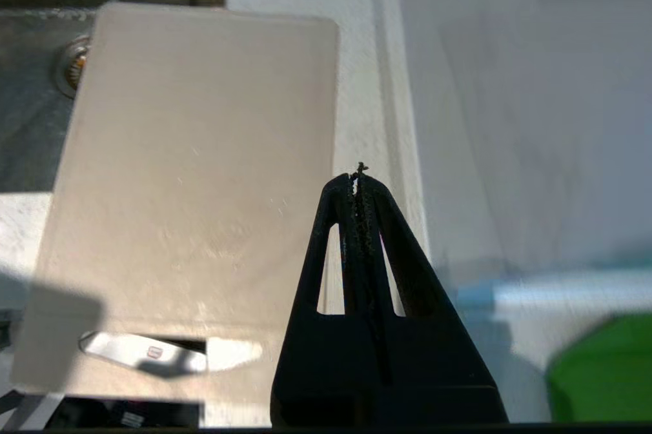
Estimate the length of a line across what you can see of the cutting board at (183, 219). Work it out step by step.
Actual size ≈ 37.1 cm
Endpoints: (141, 397), (233, 12)
Size in the image = √((233 - 141)² + (397 - 12)²) = 396 px
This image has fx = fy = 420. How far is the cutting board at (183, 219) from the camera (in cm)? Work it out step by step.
Depth = focal length · actual size / size in the image = 420 · 37.1 / 396 = 39.3 cm
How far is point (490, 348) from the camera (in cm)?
35.8
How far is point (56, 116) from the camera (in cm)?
63.9
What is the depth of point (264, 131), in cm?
39.7
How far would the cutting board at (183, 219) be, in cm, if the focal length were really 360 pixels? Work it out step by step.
Depth = focal length · actual size / size in the image = 360 · 37.1 / 396 = 33.7 cm
